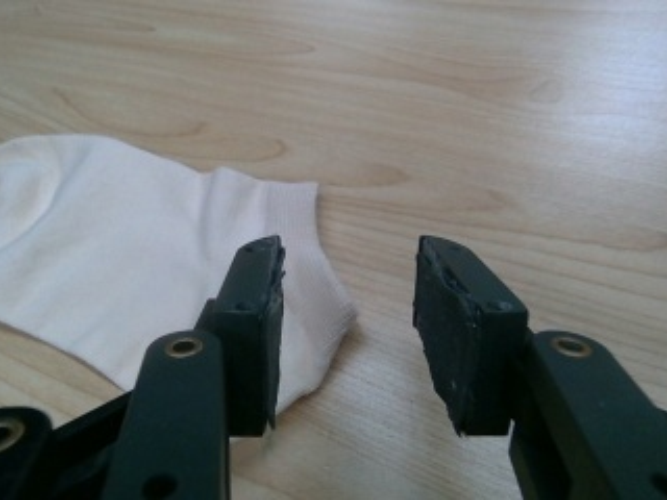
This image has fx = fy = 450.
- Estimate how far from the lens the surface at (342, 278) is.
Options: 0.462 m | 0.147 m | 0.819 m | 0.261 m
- 0.147 m
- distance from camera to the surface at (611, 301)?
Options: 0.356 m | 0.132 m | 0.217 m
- 0.132 m
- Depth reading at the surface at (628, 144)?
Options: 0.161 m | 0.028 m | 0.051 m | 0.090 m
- 0.161 m
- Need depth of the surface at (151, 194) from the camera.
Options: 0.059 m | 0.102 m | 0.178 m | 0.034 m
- 0.178 m
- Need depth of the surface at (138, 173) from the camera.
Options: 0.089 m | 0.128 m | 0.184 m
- 0.184 m
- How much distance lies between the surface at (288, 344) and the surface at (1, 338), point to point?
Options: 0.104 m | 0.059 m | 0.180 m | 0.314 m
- 0.104 m
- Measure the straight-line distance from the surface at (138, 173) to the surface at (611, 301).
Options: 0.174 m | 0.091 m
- 0.174 m
